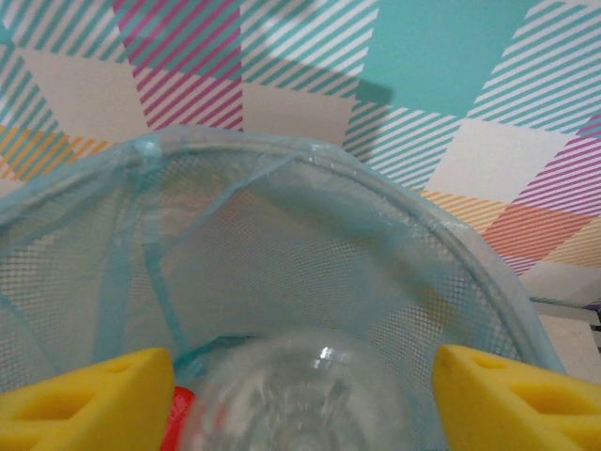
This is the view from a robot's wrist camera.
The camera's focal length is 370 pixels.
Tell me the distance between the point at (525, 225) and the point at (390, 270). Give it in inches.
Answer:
around 9.6 in
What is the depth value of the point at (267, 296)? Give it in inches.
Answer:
around 12.2 in
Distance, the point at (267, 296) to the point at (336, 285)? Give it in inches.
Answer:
around 2.9 in
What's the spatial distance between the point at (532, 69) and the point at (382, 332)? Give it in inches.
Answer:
around 8.1 in
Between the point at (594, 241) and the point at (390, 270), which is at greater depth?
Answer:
the point at (594, 241)
